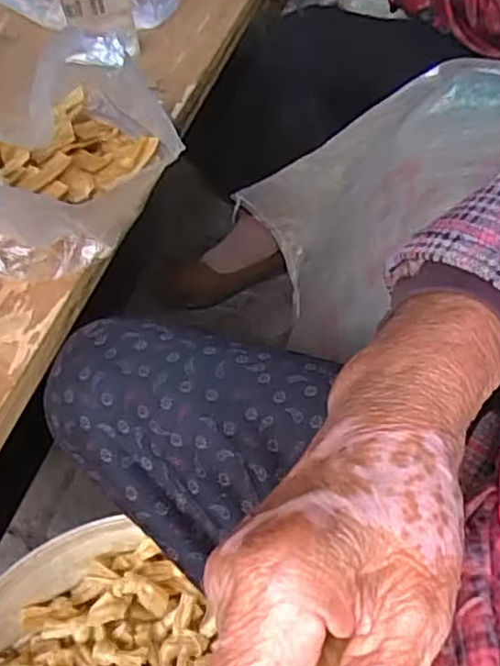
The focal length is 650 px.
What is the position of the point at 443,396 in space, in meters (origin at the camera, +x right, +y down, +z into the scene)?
(0.063, 0.021, 0.210)

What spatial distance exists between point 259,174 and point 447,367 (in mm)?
712

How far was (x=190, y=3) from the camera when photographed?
768 millimetres

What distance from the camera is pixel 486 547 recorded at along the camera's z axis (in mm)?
257

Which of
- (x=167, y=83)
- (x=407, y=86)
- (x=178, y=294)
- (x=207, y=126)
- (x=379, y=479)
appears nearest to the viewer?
(x=379, y=479)

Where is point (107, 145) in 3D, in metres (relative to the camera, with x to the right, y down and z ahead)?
(-0.127, -0.169, 0.591)

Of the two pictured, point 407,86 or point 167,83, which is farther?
point 407,86

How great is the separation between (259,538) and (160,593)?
408 mm

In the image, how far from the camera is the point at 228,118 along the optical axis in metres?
0.83

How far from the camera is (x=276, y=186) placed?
35.70 inches

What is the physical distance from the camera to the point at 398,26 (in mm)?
810

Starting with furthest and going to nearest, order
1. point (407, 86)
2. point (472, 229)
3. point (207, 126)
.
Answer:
point (207, 126)
point (407, 86)
point (472, 229)

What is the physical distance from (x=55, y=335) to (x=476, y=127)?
0.48 meters

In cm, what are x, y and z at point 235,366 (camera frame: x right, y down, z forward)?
(-0.9, 2.1, 40.8)

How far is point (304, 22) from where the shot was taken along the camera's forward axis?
779mm

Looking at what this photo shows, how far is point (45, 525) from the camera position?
0.92 metres

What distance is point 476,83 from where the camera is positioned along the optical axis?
702 millimetres

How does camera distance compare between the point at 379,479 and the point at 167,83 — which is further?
the point at 167,83

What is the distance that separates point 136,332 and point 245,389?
3.49 inches

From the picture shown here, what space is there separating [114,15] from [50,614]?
594mm

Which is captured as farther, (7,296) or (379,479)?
(7,296)

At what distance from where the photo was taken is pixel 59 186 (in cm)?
53.8

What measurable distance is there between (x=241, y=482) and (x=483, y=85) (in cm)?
54.1
